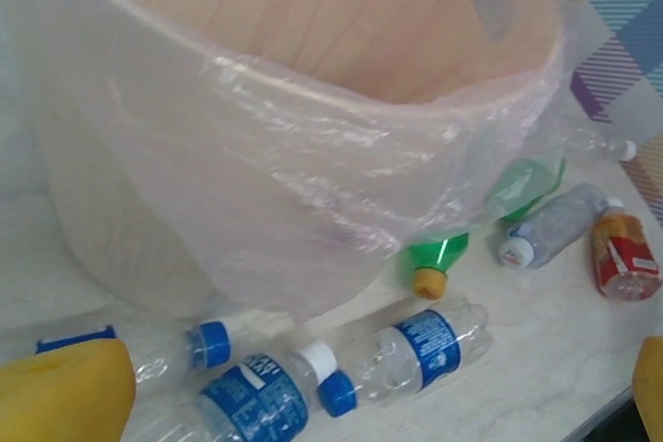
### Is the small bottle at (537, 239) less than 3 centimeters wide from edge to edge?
no

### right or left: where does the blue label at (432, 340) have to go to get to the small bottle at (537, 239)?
right

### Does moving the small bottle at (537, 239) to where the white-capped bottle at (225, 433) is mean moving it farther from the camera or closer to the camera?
closer

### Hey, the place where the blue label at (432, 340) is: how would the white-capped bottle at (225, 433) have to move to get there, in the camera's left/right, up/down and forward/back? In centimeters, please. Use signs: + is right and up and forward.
[+13.7, +2.7, +9.4]

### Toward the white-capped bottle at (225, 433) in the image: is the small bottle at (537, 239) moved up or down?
down

